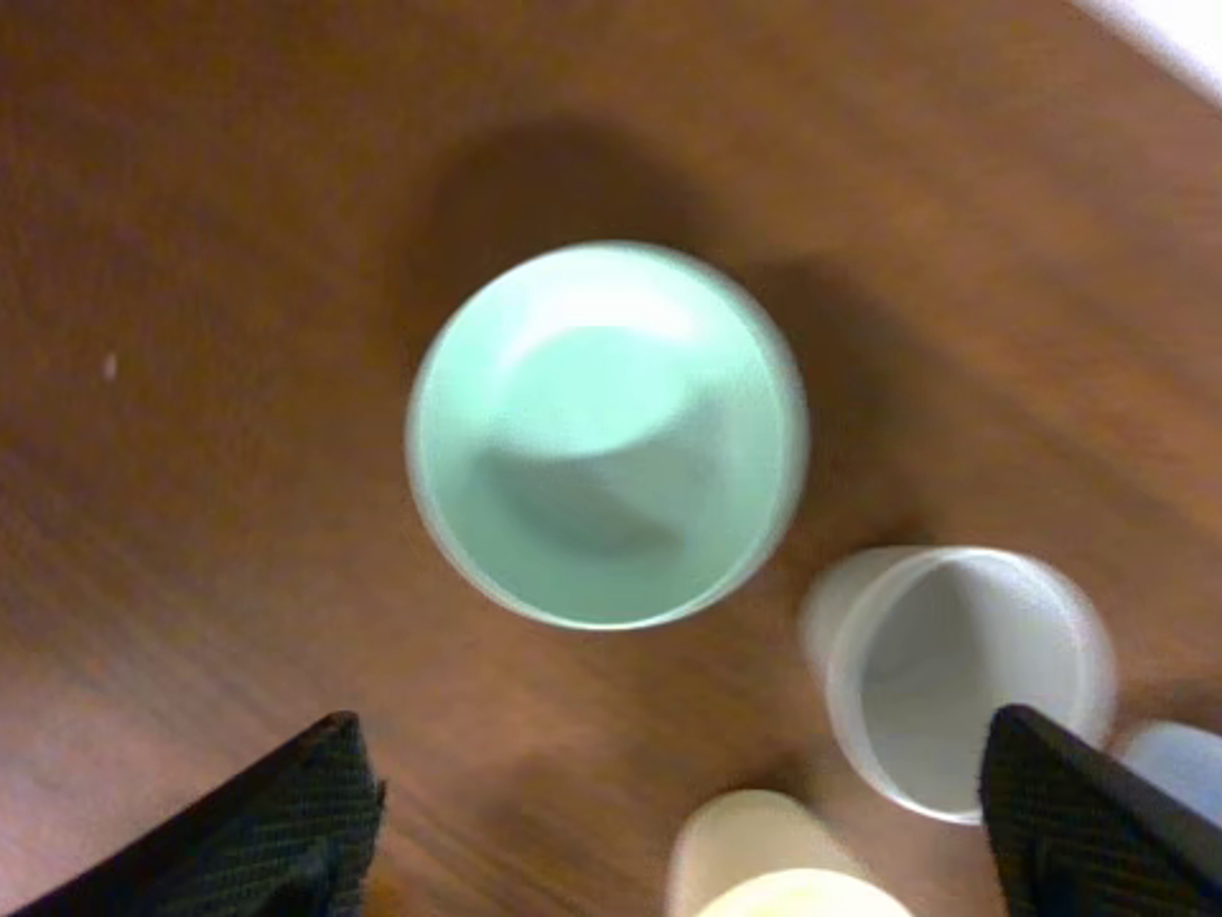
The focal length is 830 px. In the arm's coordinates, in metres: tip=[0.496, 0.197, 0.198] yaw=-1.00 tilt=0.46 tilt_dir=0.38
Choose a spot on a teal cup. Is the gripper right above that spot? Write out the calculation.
Teal cup: at (609, 429)
Where the gripper would land: (632, 552)
Gap right in the image ≈ -0.008 m
Gap up in the image ≈ 0.043 m
Image right, in the arm's axes = (cos(yaw), sin(yaw)) = (cos(-1.00), sin(-1.00)) = (0.540, -0.841)
Image up, in the arm's axes = (-sin(yaw), cos(yaw)) = (0.841, 0.540)
Move = gap right * image right + gap up * image up = -0.008 * (0.540, -0.841) + 0.043 * (0.841, 0.540) = (0.032, 0.030) m
Goal = tip + move = (0.496, 0.197) + (0.032, 0.030) = (0.528, 0.227) m
Length of the move = sqrt(0.032^2 + 0.030^2) = 0.044 m
Lined up (within 0.02 m)? 0.044 >= 0.02, so no
